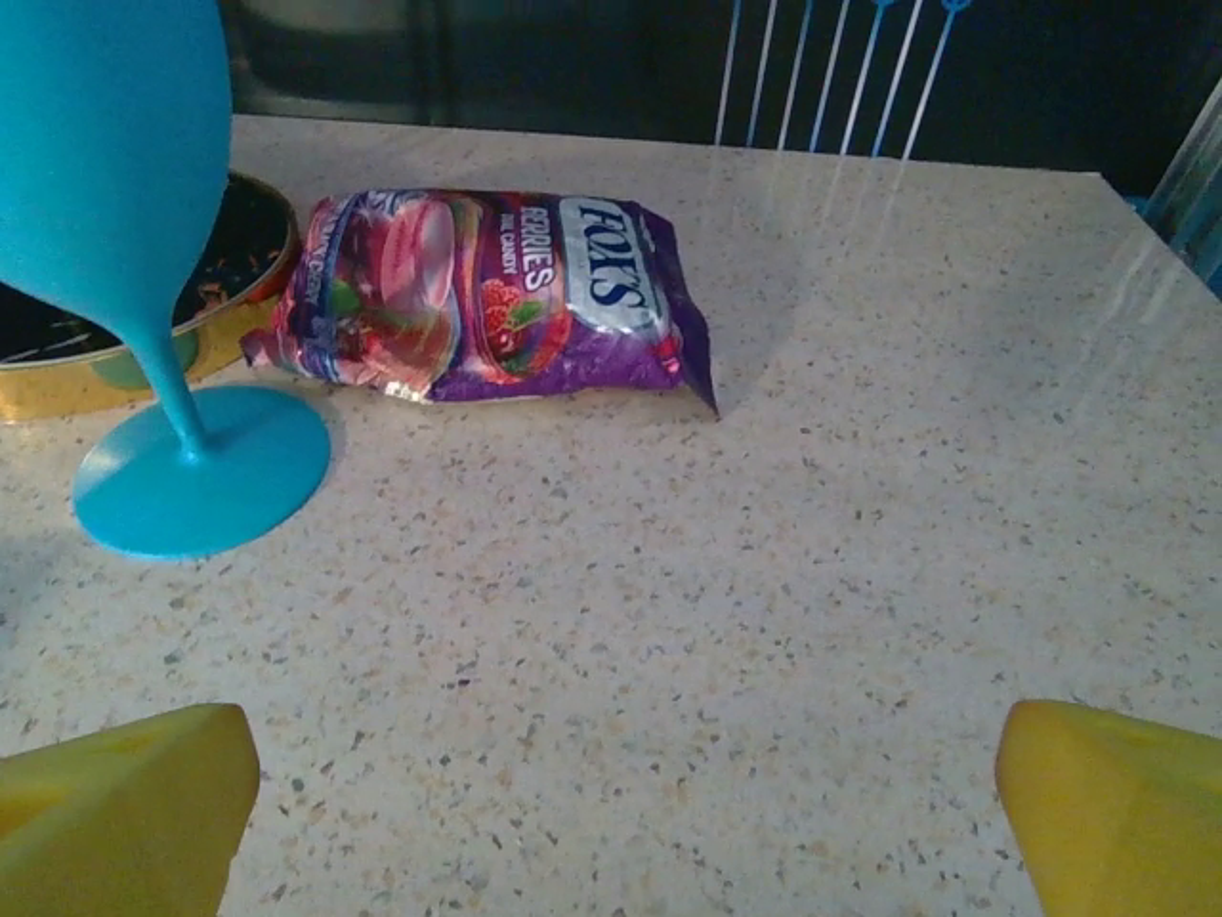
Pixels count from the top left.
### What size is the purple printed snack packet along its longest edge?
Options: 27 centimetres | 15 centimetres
15 centimetres

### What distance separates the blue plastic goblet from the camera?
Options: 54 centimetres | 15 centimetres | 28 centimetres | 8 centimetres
15 centimetres

